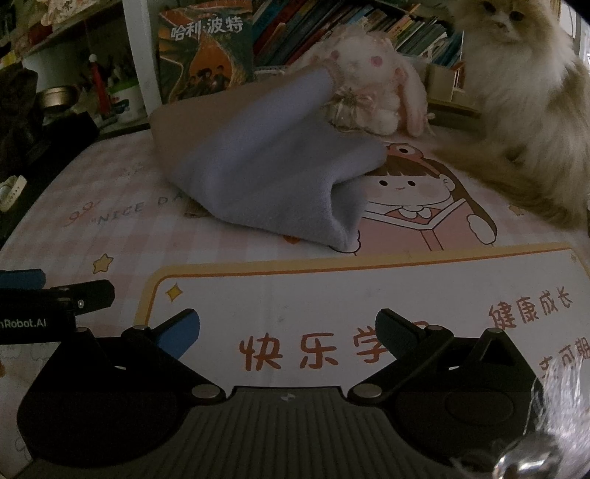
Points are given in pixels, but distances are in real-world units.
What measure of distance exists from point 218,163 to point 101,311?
0.561ft

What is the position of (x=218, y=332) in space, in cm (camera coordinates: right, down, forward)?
(-4.7, 6.1, 18.3)

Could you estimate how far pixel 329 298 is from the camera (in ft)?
0.655

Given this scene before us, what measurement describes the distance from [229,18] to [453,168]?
40.6 cm

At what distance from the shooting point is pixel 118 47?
488 mm

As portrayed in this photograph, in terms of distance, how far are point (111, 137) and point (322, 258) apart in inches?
21.60

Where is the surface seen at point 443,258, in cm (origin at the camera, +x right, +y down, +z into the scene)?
(14.2, 1.1, 21.9)

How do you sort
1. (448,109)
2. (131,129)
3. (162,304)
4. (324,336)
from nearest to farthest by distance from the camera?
1. (324,336)
2. (162,304)
3. (448,109)
4. (131,129)

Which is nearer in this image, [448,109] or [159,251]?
[159,251]

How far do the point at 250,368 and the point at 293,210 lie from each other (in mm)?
124

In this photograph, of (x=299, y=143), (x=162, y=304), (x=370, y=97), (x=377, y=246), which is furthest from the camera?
(x=370, y=97)

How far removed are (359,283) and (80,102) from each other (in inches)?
29.18

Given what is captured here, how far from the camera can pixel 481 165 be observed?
302 mm

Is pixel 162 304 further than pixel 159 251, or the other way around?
pixel 159 251

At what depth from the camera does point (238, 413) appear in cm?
4.9

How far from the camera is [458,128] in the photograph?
43.3 cm

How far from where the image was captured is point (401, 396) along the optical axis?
5.1 centimetres

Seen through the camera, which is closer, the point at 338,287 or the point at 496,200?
the point at 338,287

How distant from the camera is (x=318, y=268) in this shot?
219 millimetres

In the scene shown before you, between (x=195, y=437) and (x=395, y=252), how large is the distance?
0.219 meters

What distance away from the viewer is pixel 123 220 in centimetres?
27.4

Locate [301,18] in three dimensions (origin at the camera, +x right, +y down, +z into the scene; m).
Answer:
(0.031, -0.423, 0.381)

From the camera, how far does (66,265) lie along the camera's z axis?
231 millimetres
